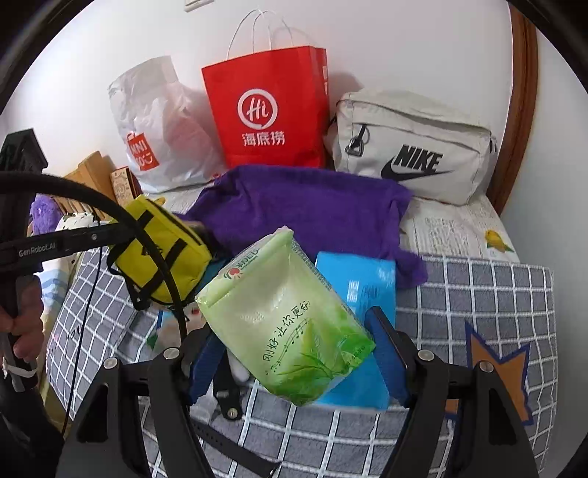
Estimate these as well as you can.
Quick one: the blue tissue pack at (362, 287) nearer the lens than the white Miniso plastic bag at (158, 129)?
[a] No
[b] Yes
[b] Yes

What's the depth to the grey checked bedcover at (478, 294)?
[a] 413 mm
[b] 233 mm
[b] 233 mm

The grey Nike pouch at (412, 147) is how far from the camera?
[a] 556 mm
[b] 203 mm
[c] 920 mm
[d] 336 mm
[d] 336 mm

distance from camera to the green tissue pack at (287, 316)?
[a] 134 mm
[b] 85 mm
[b] 85 mm

